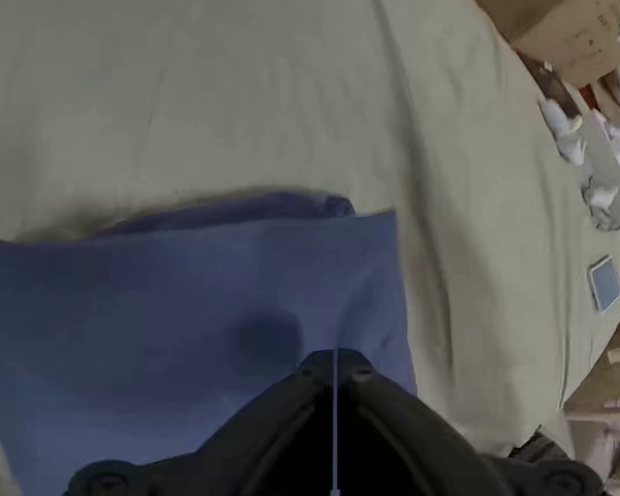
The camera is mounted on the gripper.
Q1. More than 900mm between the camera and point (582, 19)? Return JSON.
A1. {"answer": false}

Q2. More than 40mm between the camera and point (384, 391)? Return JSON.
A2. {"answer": true}

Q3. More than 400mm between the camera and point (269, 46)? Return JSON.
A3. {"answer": false}

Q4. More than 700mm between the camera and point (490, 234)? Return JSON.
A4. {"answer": false}

